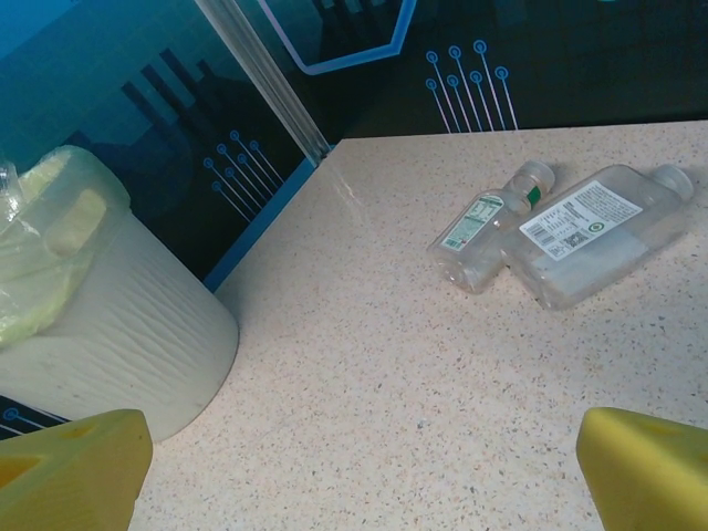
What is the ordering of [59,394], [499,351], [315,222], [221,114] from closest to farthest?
1. [499,351]
2. [59,394]
3. [315,222]
4. [221,114]

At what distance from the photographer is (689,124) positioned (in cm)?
45.9

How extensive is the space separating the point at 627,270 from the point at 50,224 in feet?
1.730

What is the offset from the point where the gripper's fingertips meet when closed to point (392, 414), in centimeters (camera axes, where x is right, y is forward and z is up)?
(3.4, 32.2, -10.4)

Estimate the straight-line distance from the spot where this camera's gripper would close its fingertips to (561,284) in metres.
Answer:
0.322

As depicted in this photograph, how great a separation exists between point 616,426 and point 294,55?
31.04 inches

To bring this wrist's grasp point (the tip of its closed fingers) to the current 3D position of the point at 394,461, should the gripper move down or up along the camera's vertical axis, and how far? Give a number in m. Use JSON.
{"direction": "down", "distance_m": 0.136}

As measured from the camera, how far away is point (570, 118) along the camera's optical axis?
1.797 ft

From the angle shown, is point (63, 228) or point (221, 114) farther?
point (221, 114)

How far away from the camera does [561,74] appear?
0.510 m

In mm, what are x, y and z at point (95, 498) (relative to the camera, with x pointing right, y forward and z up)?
(-46, 76, -41)

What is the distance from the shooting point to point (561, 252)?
373 mm

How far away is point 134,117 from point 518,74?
565mm

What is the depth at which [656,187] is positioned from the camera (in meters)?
0.369

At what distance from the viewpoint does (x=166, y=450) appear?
0.534m

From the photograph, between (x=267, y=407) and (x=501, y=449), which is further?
(x=267, y=407)

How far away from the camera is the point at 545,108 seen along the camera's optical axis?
1.822 ft

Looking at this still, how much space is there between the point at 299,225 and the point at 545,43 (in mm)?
431

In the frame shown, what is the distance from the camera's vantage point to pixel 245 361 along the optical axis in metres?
0.570

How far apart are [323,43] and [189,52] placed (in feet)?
0.738

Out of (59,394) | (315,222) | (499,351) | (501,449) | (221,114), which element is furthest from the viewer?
(221,114)

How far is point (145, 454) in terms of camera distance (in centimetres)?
9.3

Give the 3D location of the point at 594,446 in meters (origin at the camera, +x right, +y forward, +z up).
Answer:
(0.049, 0.088, -0.036)

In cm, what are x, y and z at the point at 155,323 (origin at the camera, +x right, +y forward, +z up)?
(-22.4, 48.2, -6.0)

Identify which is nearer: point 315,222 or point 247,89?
point 315,222

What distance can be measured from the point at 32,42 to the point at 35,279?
1.295ft

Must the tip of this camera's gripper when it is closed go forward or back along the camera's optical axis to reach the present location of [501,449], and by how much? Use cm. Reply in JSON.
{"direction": "forward", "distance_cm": 25.2}
